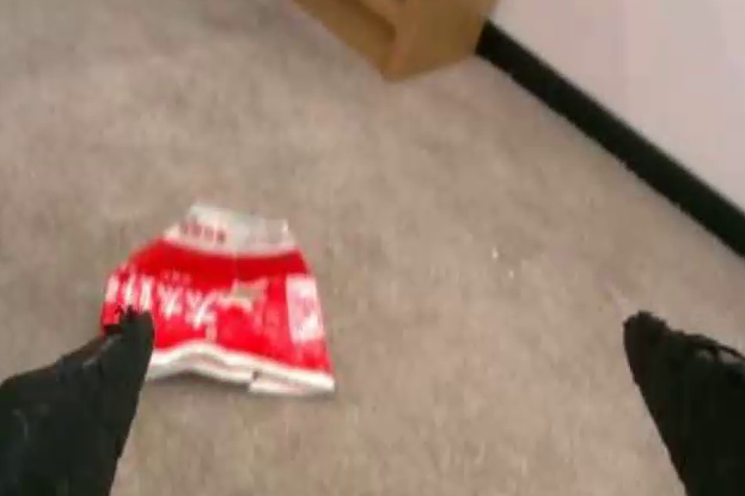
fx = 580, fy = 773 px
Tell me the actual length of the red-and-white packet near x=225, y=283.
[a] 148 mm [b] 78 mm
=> [a] 148 mm
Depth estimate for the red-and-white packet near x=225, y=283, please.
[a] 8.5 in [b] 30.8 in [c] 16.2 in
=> [c] 16.2 in
